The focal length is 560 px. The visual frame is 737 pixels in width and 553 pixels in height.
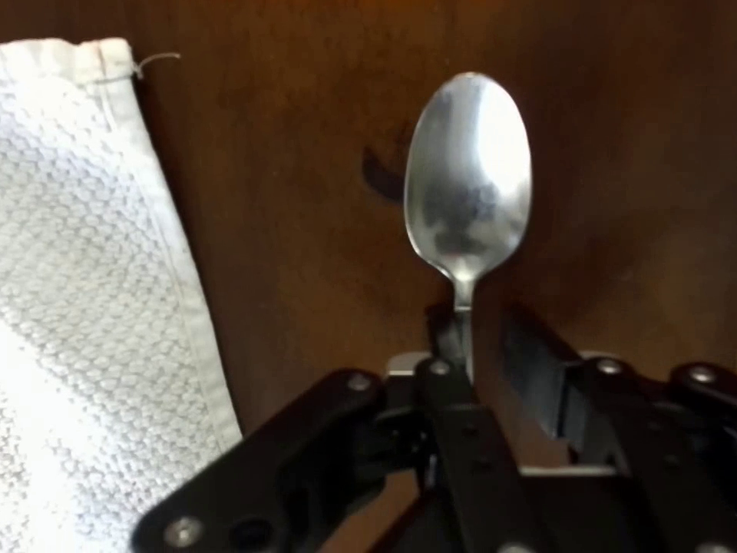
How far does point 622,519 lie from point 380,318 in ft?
0.331

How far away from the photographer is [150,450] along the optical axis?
7.70 inches

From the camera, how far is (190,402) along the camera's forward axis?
186 millimetres

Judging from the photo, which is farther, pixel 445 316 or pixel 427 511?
pixel 445 316

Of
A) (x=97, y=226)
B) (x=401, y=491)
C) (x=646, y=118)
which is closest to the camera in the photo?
(x=401, y=491)

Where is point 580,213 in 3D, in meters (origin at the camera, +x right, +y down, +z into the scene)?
(0.060, -0.018, 0.158)

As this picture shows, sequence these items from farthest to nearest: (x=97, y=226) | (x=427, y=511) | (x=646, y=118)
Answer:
(x=97, y=226)
(x=646, y=118)
(x=427, y=511)

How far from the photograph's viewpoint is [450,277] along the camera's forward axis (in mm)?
159

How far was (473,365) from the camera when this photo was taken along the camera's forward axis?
0.126 meters

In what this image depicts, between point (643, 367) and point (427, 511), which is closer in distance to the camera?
point (427, 511)

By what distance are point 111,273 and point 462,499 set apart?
0.448 feet

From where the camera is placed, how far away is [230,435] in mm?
191

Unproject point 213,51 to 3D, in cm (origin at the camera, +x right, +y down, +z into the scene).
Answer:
(-4.2, -6.1, 15.4)

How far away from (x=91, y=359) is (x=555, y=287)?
14.8cm

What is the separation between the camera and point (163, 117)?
16.1 centimetres

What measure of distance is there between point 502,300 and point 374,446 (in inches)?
2.77

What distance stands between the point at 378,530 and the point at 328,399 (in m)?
0.028

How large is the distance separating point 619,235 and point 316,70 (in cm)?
9.6

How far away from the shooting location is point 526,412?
127 millimetres

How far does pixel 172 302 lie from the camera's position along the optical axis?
176 mm

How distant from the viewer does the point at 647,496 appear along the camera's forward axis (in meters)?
0.078

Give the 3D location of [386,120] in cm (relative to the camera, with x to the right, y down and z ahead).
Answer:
(0.5, -4.3, 15.5)
